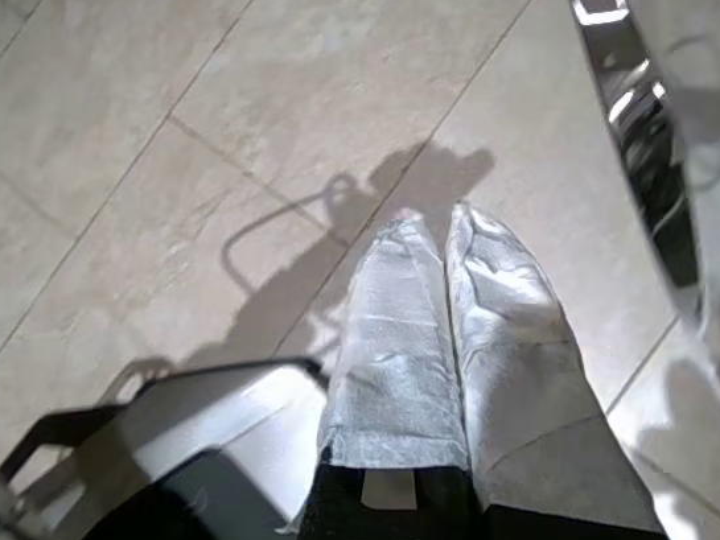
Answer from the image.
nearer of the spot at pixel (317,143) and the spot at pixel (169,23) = The spot at pixel (317,143)
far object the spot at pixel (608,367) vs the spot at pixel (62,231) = The spot at pixel (62,231)
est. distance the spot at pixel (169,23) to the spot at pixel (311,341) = 0.52 meters
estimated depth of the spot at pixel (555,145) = 0.90 meters
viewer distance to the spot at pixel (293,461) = 0.64 meters
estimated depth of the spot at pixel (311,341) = 0.95 meters
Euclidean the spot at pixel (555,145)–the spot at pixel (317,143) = 0.28 meters
